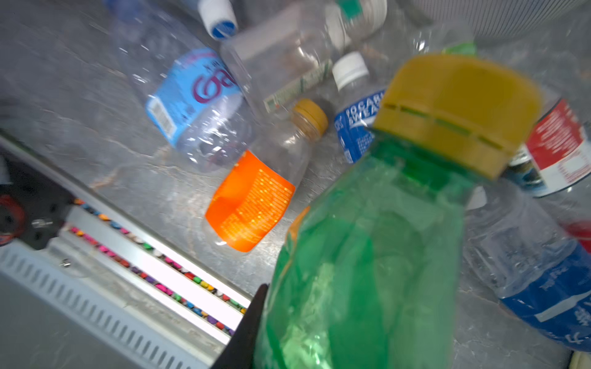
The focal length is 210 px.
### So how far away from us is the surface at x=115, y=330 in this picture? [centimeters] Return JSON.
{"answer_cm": 24.8}

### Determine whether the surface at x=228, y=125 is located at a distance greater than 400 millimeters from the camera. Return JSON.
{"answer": false}

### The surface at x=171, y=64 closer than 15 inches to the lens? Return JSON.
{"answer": true}

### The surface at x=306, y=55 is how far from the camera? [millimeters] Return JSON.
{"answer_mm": 185}

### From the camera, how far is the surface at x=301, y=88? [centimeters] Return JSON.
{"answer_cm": 20.9}

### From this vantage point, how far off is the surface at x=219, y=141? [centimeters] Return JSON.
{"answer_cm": 20.3}

